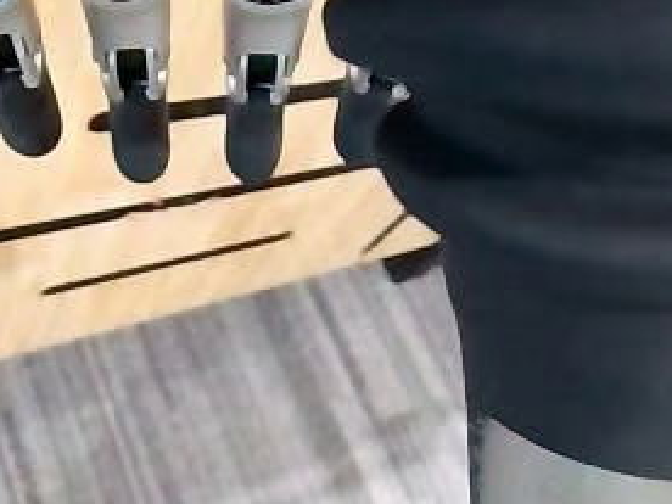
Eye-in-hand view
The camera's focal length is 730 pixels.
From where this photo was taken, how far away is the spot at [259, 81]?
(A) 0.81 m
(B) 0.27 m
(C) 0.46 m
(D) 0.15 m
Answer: D
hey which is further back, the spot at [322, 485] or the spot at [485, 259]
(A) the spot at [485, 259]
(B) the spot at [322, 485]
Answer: B
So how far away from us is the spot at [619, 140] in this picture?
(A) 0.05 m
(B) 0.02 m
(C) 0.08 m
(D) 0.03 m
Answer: A
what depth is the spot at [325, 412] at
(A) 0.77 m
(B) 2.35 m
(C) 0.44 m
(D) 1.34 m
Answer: A
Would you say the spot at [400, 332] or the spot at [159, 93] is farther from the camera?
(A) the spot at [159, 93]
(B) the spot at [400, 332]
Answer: B
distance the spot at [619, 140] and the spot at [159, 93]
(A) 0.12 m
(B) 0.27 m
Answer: A
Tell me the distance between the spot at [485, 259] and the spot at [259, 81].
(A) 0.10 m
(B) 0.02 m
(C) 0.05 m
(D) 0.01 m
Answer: A
